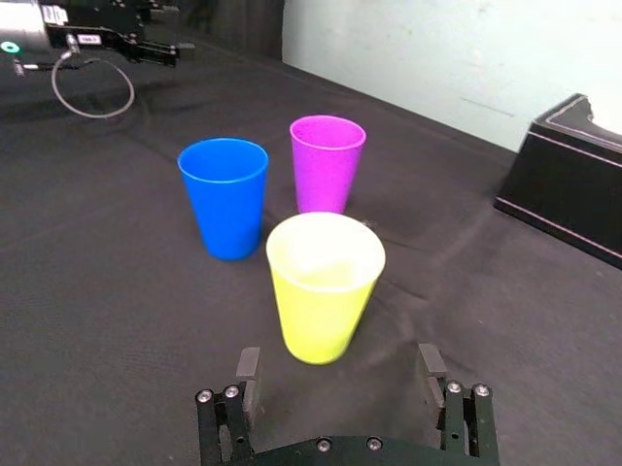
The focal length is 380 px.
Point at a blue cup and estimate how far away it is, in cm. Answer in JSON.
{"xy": [225, 197], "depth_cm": 26.0}
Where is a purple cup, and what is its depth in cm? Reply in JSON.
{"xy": [328, 161], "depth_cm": 30.5}
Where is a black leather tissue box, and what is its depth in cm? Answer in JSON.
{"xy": [573, 177], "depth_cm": 33.2}
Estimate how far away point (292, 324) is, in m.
0.221
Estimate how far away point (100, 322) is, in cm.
25.7
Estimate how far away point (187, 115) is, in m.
0.517
